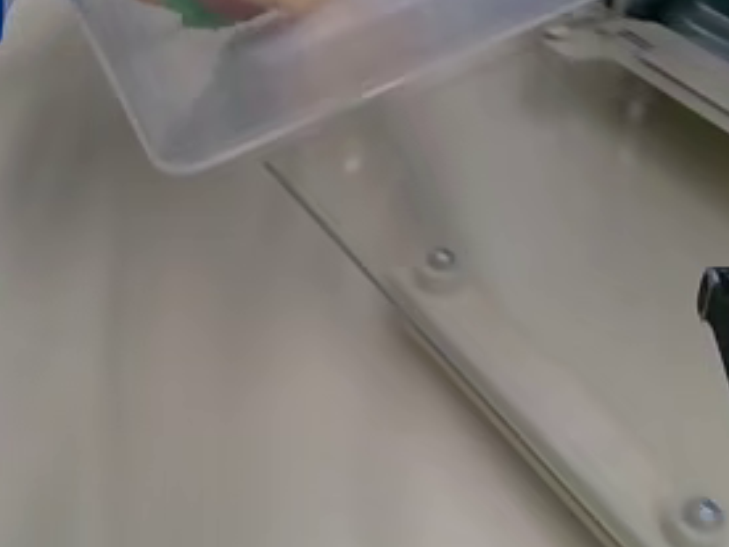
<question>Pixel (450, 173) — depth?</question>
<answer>~36.9 centimetres</answer>
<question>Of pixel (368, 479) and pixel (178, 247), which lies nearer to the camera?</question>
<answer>pixel (368, 479)</answer>
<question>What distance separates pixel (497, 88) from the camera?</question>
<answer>~40.3 centimetres</answer>
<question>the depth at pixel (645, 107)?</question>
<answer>~38.7 centimetres</answer>
